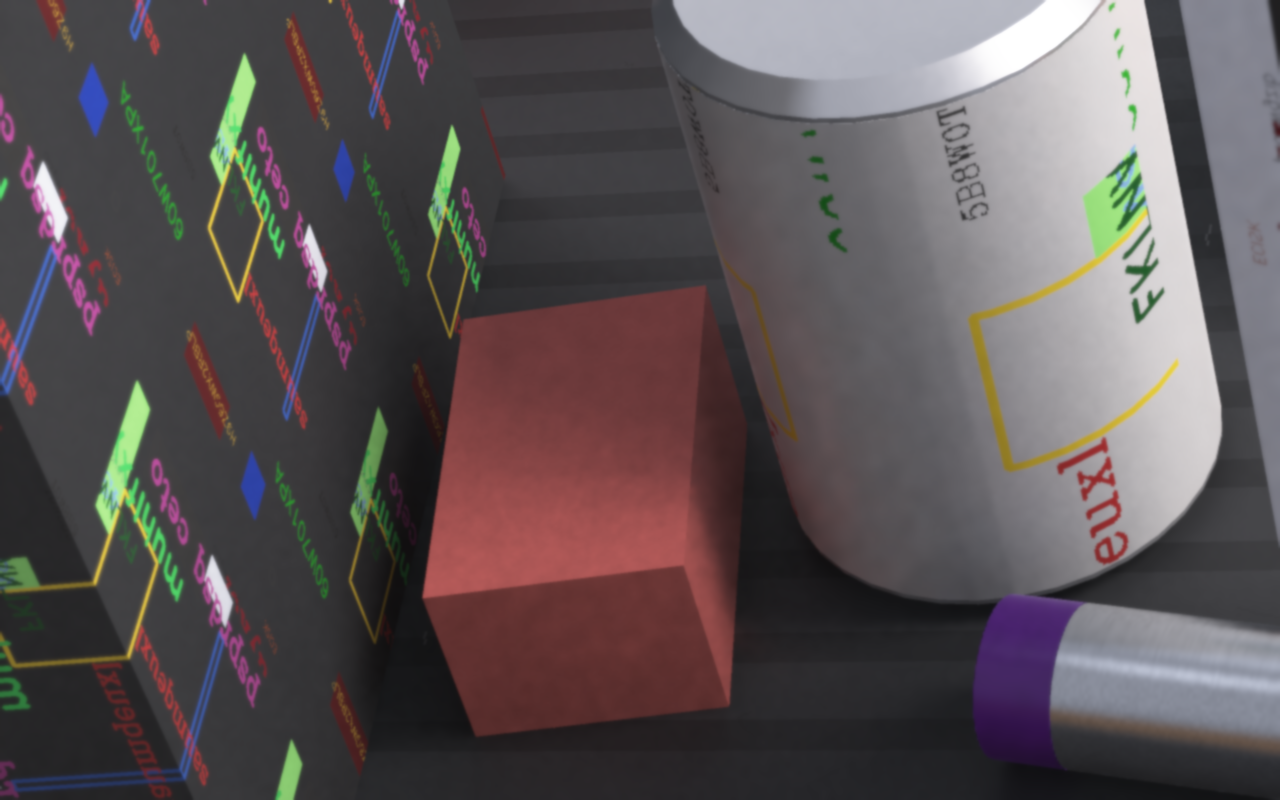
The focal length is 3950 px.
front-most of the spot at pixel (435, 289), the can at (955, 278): The can at (955, 278)
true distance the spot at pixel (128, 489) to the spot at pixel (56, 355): 2.9 cm
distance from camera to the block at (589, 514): 63.8 cm
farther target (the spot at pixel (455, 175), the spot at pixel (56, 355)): The spot at pixel (455, 175)
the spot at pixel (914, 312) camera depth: 60.1 cm
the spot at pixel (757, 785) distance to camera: 63.0 cm
